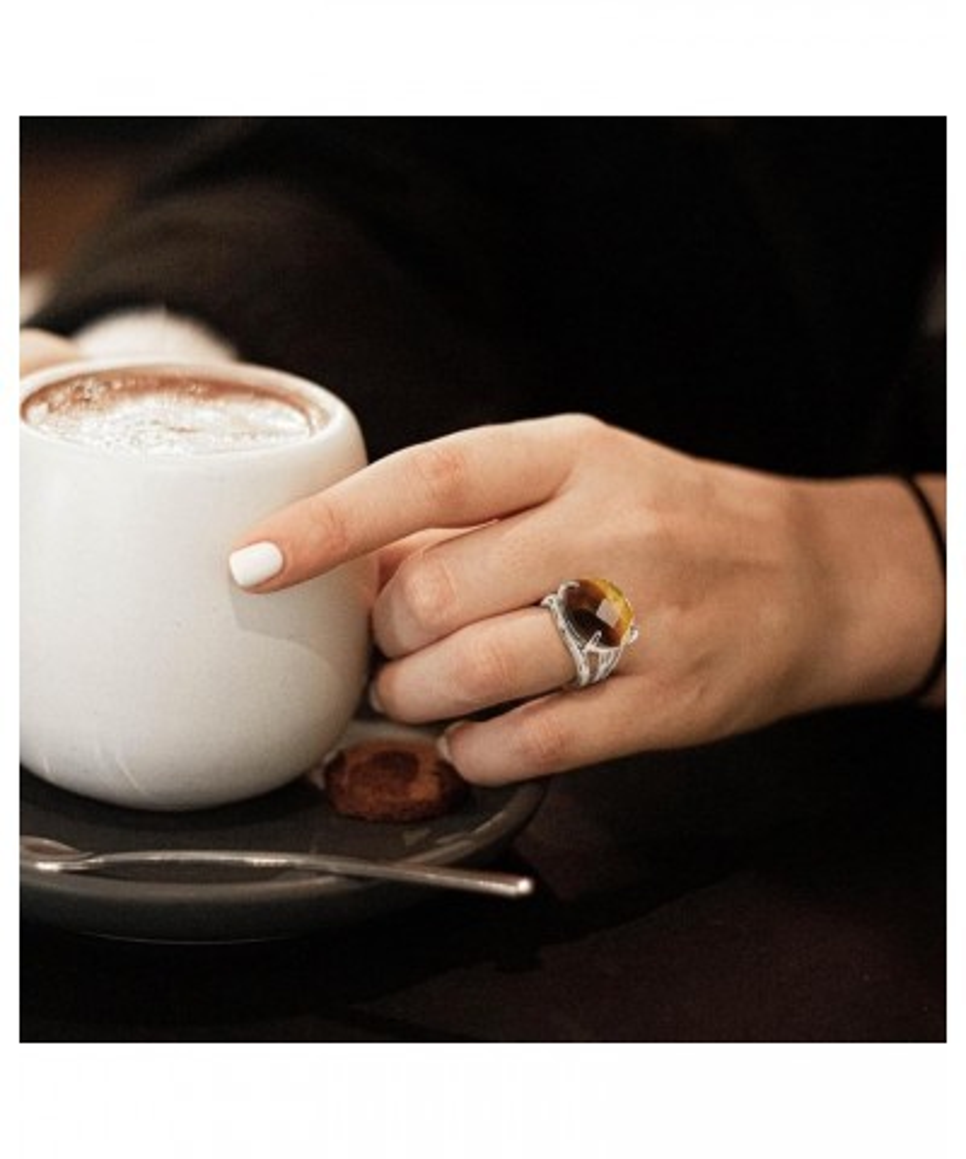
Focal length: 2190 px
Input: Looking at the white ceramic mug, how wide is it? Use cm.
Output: 9.1 cm
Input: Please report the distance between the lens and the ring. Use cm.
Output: 48.8 cm
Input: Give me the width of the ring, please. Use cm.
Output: 2.3 cm
